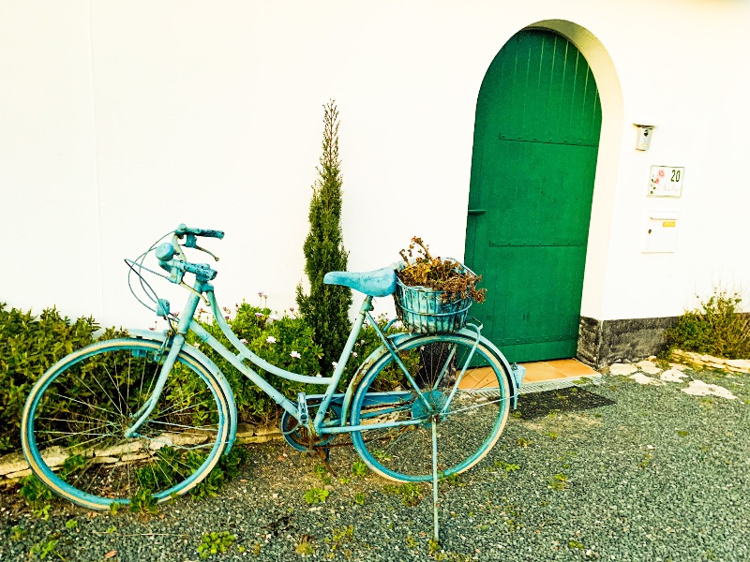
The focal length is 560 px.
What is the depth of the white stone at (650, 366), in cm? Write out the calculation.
Endpoints: (637, 362), (659, 372)
True size ~ 23.6 cm
Size in the image = sqrt((659 - 637)**2 + (372 - 362)**2) = 24 px
Distance = focal length * true size / size in the image = 560 * 23.6 / 24 = 550.7 cm
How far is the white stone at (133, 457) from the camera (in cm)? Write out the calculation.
Endpoints: (120, 460), (150, 455)
True size ~ 17.7 cm
Size in the image = sqrt((150 - 120)**2 + (460 - 455)**2) = 30 px
Distance = focal length * true size / size in the image = 560 * 17.7 / 30 = 330.4 cm
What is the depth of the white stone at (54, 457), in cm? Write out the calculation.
Endpoints: (41, 455), (69, 455)
True size ~ 16.0 cm
Size in the image = 69 - 41 = 28 px
Distance = focal length * true size / size in the image = 560 * 16.0 / 28 = 320.0 cm
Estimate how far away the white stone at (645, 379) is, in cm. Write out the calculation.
Endpoints: (632, 374), (658, 385)
True size ~ 26.1 cm
Size in the image = sqrt((658 - 632)**2 + (385 - 374)**2) = 28 px
Distance = focal length * true size / size in the image = 560 * 26.1 / 28 = 522.0 cm
